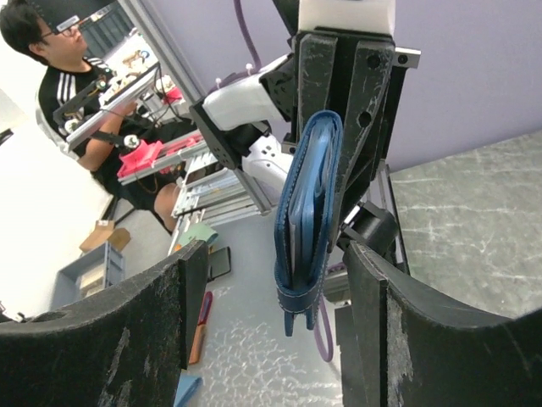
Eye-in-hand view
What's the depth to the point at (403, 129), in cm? The point at (403, 129) sits about 74.9 centimeters away.
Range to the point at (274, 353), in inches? Its depth is about 24.2 inches.
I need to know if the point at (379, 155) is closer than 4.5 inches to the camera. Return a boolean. false
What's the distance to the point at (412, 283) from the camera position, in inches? Looks like 3.7 inches.
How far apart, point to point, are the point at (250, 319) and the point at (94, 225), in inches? Estimated: 105.4 inches.
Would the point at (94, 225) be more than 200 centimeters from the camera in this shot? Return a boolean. true
